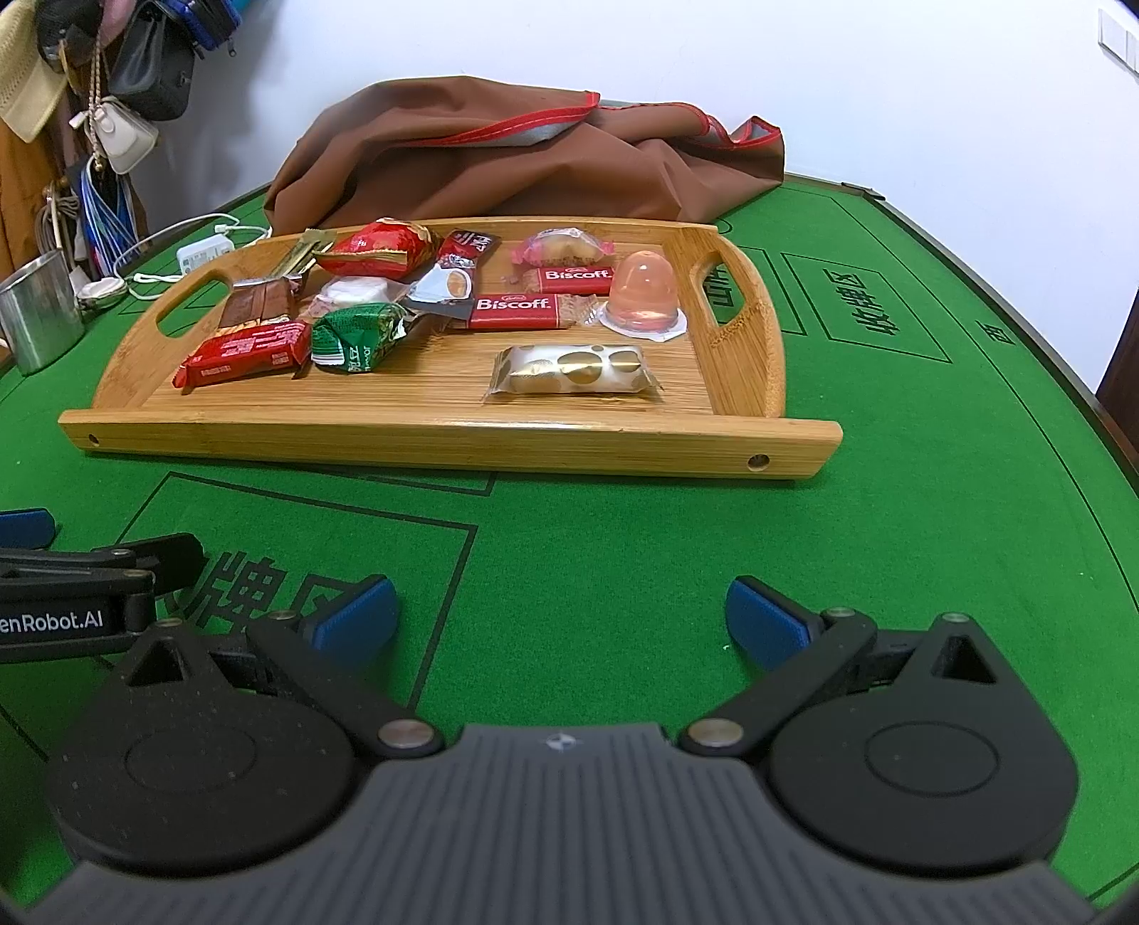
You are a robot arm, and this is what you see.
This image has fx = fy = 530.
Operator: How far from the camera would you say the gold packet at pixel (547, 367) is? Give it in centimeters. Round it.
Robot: 21
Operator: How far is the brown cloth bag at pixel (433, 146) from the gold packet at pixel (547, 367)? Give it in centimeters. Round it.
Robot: 25
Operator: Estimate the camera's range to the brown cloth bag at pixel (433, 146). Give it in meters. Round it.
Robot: 0.34
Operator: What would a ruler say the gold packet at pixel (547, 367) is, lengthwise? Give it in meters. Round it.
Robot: 0.06
